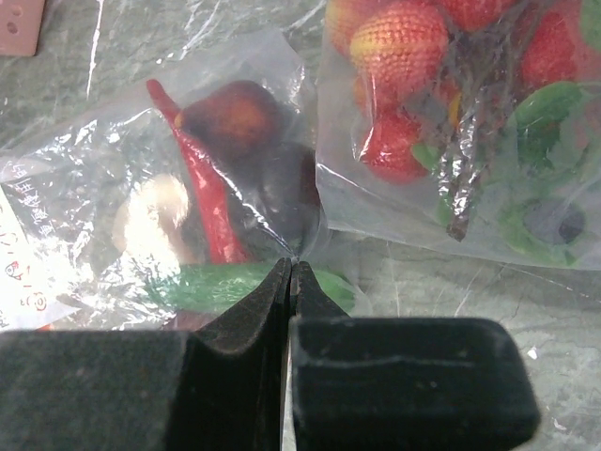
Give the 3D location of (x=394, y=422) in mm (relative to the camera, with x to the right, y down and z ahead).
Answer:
(8, 18, 33)

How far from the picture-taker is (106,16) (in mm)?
297

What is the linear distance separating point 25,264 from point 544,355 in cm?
28.3

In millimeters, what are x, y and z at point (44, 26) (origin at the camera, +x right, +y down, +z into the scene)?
(-231, -172, 321)

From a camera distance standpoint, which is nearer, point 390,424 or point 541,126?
point 390,424

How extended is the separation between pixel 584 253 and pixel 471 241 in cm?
3.8

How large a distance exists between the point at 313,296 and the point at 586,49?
126 mm

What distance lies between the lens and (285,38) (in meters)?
0.242

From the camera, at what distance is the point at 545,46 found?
129 millimetres

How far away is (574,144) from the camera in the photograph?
12.8cm

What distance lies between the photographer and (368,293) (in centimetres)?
21.5

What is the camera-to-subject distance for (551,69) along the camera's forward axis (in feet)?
0.424

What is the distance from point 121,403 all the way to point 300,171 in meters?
0.202

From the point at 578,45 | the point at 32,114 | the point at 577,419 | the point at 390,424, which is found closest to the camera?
the point at 390,424

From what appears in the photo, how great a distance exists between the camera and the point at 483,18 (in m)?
0.132

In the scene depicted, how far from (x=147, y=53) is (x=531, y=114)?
26.8cm

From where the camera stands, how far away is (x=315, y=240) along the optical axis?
0.734 feet

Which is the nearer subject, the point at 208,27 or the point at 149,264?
the point at 149,264

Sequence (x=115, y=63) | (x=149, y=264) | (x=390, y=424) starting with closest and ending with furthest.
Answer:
(x=390, y=424) → (x=149, y=264) → (x=115, y=63)

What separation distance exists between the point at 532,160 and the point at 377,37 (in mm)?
75

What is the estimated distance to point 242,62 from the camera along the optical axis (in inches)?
9.91

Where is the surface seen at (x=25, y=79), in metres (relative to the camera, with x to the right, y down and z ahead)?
(-0.251, -0.128, 0.326)

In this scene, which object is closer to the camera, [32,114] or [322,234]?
[322,234]
